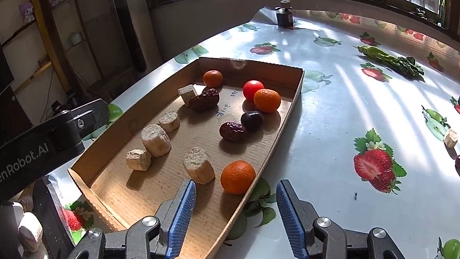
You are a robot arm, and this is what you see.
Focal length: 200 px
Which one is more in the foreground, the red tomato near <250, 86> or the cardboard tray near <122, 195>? cardboard tray
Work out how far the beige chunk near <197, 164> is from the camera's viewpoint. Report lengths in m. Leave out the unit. 0.175
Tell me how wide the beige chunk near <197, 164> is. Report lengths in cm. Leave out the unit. 2.4
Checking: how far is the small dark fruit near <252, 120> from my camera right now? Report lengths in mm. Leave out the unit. 229
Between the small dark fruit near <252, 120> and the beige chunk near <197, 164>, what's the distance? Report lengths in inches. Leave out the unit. 3.5
